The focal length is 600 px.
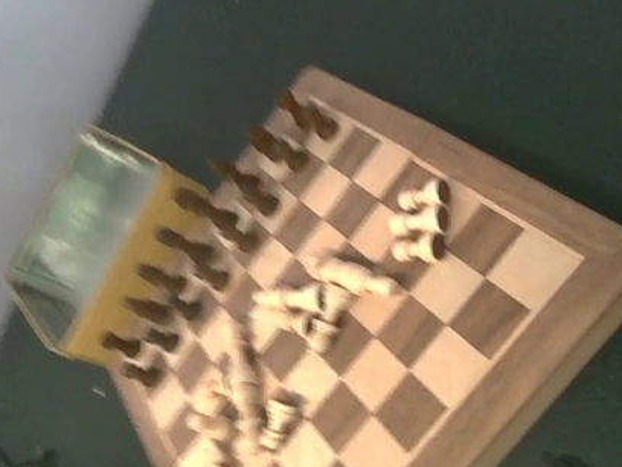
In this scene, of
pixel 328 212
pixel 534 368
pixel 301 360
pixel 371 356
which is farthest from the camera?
pixel 328 212

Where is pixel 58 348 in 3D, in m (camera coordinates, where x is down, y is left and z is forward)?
(0.094, 0.207, 0.473)

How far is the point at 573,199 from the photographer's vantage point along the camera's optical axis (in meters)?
0.32

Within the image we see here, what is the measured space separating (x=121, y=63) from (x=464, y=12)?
475 mm

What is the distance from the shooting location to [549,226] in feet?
0.96

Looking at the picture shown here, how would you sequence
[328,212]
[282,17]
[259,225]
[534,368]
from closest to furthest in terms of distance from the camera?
[534,368] < [328,212] < [259,225] < [282,17]

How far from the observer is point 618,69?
0.33 meters

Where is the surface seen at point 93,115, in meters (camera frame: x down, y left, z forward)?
(-0.159, 0.294, 0.804)

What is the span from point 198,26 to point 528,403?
0.54 metres

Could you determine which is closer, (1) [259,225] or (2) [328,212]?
(2) [328,212]

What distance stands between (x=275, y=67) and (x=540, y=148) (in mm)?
266

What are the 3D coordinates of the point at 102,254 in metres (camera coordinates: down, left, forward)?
(0.021, 0.210, 0.593)

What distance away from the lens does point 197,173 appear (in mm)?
546

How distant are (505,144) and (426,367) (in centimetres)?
14.2

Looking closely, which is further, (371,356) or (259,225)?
(259,225)

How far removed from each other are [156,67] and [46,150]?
20.4 cm

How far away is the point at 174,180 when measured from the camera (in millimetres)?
484

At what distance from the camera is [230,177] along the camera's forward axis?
426mm

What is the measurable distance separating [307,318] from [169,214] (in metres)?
0.19

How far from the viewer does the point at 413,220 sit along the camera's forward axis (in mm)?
340

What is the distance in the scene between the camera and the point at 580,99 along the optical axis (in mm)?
339

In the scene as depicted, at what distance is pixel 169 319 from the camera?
0.45 metres
